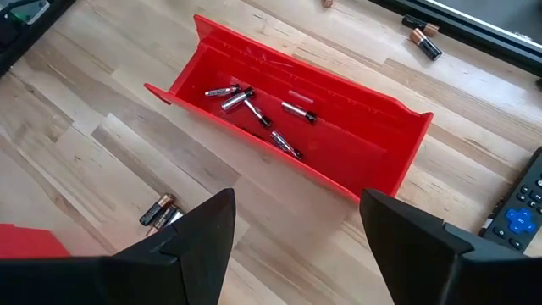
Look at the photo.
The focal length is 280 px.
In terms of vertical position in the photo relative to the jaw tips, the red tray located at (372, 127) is further up.
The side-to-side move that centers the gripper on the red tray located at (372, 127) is 3.8 inches to the right.
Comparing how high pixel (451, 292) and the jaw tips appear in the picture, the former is lower.
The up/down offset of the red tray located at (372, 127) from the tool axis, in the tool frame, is 1.1 inches down.
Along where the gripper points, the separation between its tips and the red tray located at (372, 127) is 8.1 inches.
